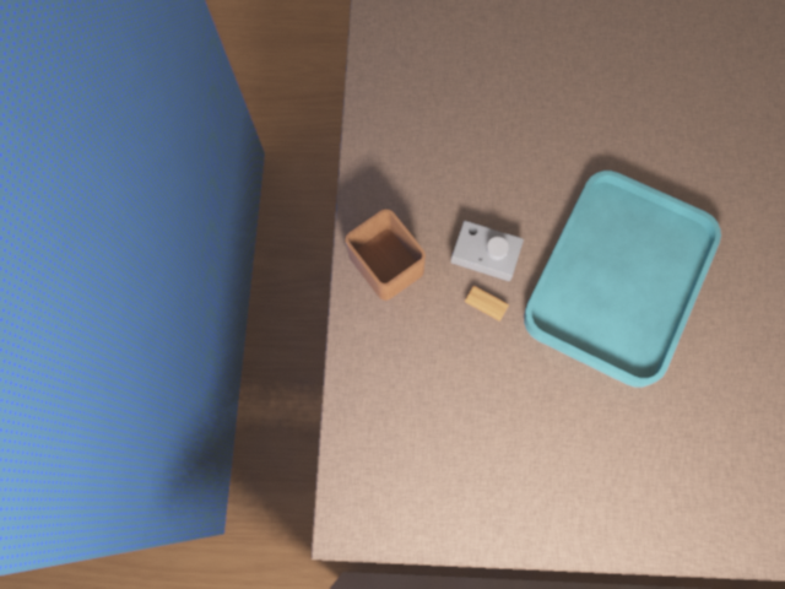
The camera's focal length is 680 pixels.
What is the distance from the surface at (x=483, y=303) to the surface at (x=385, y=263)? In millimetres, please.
155

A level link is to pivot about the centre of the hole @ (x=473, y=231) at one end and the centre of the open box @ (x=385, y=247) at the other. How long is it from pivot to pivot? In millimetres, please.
133

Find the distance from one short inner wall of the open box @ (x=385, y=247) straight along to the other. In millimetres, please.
87

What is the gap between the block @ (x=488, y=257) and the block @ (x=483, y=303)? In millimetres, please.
27

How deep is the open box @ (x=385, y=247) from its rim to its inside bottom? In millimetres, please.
62

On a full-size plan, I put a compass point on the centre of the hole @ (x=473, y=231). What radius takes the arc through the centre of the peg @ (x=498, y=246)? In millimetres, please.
44

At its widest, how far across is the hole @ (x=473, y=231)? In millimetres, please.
14

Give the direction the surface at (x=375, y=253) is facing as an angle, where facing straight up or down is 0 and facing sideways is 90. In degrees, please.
0

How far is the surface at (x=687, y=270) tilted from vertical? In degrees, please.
90

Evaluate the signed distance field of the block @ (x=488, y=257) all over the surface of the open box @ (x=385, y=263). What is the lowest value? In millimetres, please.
41

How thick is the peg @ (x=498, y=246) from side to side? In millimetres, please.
30

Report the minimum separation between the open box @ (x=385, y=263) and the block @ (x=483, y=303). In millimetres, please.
73

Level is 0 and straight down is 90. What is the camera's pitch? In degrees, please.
73

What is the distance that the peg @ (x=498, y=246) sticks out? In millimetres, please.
14

